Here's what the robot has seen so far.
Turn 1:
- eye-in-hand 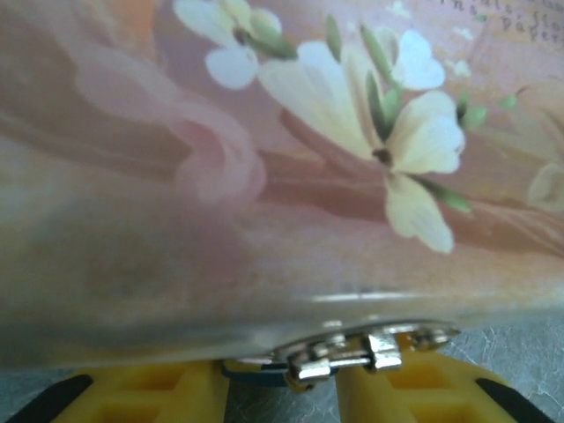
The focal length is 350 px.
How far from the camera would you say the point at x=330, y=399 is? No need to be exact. 11 centimeters.
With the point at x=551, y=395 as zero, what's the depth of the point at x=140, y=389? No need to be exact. -8 centimeters.
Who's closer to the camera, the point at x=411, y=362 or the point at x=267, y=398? The point at x=411, y=362.
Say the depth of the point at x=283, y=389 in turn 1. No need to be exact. 11 centimeters.
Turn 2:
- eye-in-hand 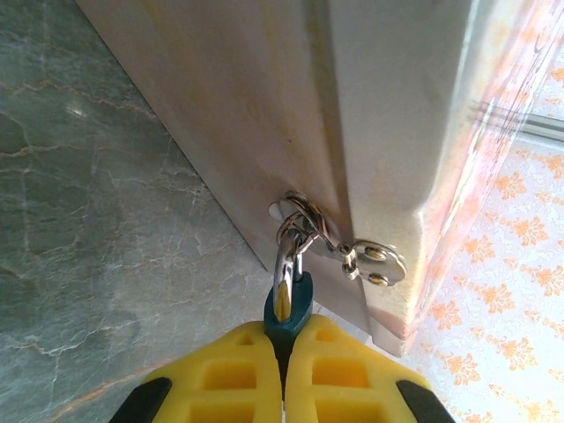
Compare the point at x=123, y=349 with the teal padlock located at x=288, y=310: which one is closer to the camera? The teal padlock located at x=288, y=310.
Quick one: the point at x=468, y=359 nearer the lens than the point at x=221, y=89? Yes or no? No.
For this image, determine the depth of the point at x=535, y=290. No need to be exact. 61 centimeters.
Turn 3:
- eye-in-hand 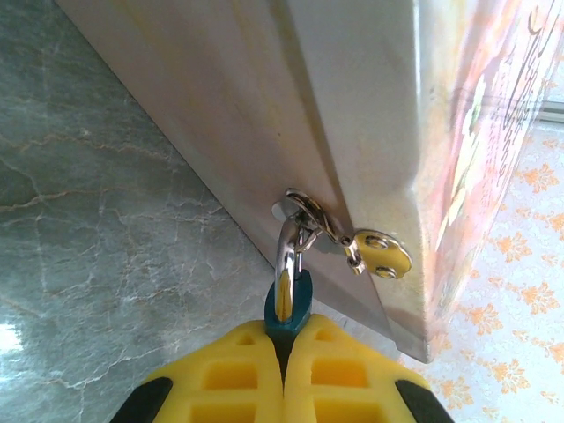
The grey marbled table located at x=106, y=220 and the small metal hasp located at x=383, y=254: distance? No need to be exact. 8 centimeters.
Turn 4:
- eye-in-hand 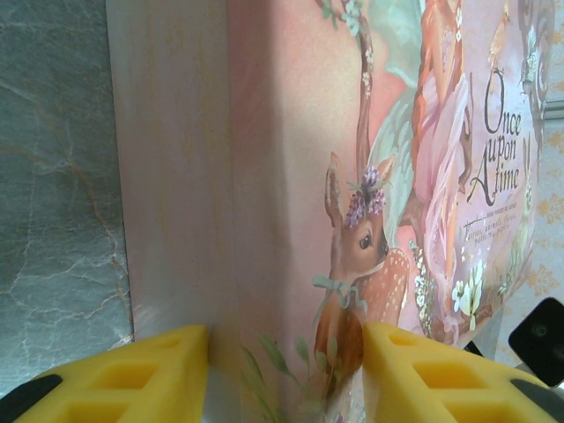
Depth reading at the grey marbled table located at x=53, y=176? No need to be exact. 11 centimeters.
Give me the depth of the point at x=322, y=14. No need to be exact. 7 centimeters.
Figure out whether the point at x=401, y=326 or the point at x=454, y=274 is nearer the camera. The point at x=401, y=326.
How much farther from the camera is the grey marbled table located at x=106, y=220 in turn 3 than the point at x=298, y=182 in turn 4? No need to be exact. 4 centimeters.
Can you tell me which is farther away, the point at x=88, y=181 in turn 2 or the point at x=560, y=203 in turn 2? The point at x=560, y=203 in turn 2.
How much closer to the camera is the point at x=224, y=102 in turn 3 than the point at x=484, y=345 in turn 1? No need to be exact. 7 centimeters.
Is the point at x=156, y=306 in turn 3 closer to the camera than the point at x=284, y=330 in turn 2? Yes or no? No.
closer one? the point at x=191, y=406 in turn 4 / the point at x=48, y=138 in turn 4 The point at x=191, y=406 in turn 4.
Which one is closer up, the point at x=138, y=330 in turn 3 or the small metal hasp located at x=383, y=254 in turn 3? The small metal hasp located at x=383, y=254 in turn 3.
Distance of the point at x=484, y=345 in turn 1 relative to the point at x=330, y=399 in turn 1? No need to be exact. 7 centimeters.
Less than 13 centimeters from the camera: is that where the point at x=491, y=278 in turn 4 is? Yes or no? No.
